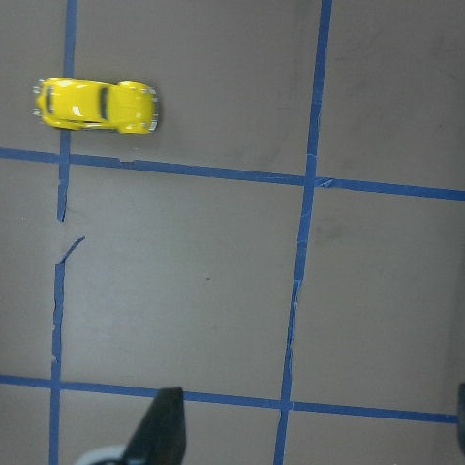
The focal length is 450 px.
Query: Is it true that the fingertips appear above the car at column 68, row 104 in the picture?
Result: no
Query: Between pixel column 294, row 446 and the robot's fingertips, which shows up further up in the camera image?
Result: the robot's fingertips
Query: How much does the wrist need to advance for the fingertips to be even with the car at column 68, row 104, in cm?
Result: ~27.4 cm
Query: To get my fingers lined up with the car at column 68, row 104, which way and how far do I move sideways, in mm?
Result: 215 mm left
